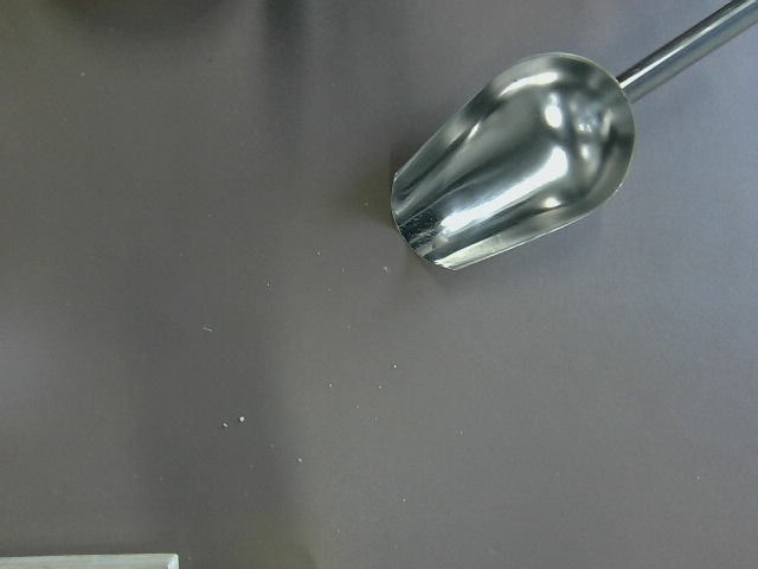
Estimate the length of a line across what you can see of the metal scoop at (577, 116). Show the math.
Actual size ~ 8.8 cm
Edges: (528, 58), (625, 173)
Size in pixels = sqrt((625 - 528)**2 + (173 - 58)**2) = 150 px
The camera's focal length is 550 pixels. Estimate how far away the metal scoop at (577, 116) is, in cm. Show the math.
Distance = focal length * actual size / size in pixels = 550 * 8.8 / 150 = 32.3 cm
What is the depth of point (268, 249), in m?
0.345
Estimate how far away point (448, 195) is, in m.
0.332
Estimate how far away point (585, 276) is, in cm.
35.9
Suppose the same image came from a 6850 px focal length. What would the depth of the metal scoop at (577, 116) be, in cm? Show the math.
Distance = focal length * actual size / size in pixels = 6850 * 8.8 / 150 = 401.9 cm
